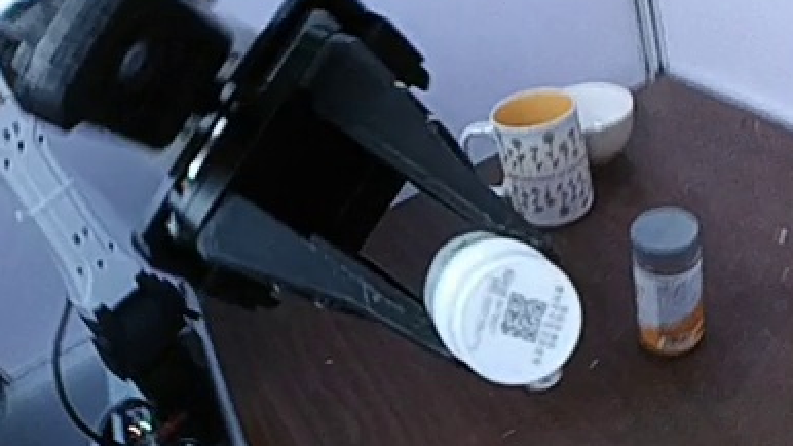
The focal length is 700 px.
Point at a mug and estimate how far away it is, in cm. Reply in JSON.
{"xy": [537, 134], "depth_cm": 61.7}
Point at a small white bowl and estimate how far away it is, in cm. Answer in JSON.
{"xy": [605, 105], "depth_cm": 74.6}
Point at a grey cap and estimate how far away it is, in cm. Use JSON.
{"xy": [664, 233], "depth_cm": 46.1}
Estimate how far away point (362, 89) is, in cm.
17.3
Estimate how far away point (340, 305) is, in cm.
17.9
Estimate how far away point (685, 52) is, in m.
0.831
